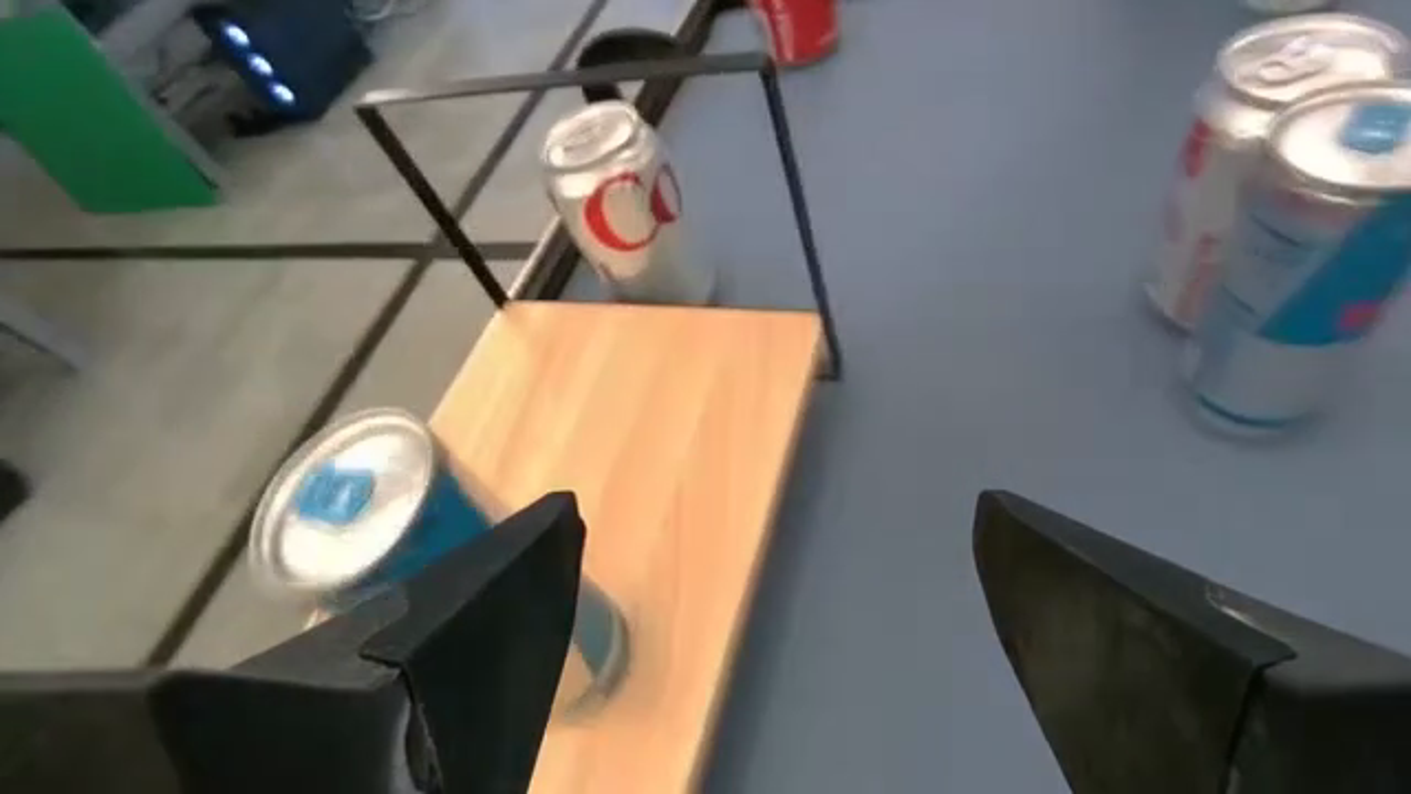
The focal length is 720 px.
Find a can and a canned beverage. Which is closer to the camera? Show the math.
Can: at (1319, 261), depth ≈ 22.8 cm
Canned beverage: at (614, 188), depth ≈ 36.0 cm
Compare the depths: 22.8 < 36.0
Closer to the camera: can
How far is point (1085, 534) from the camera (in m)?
0.088
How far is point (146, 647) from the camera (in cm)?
147.8
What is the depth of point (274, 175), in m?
2.754
